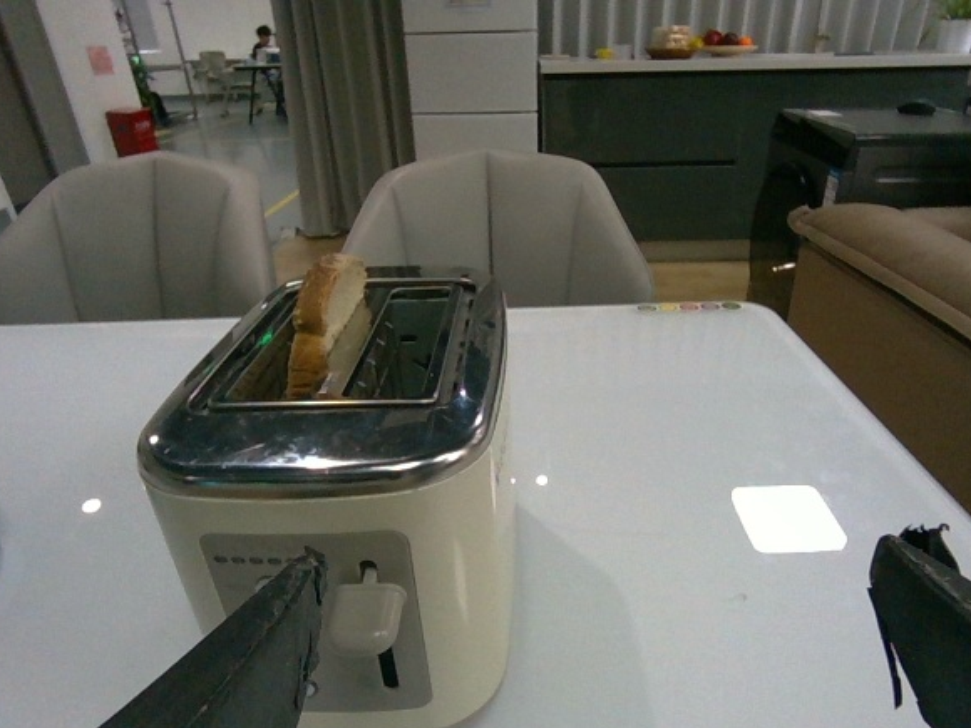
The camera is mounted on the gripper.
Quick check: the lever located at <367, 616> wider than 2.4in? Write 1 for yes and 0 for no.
0

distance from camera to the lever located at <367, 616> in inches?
9.8in

